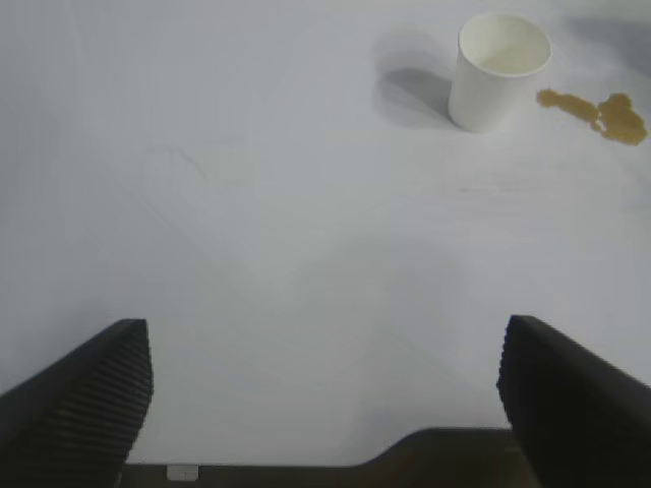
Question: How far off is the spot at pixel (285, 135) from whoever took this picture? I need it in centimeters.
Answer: about 46.8 centimeters

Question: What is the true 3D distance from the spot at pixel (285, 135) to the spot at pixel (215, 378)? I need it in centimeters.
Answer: about 21.8 centimeters

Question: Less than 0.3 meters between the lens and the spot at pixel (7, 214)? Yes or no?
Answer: no

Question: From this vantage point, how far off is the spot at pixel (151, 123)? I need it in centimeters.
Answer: about 46.8 centimeters

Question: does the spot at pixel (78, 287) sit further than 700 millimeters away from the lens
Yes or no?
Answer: no

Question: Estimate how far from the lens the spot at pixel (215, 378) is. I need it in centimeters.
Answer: about 36.3 centimeters

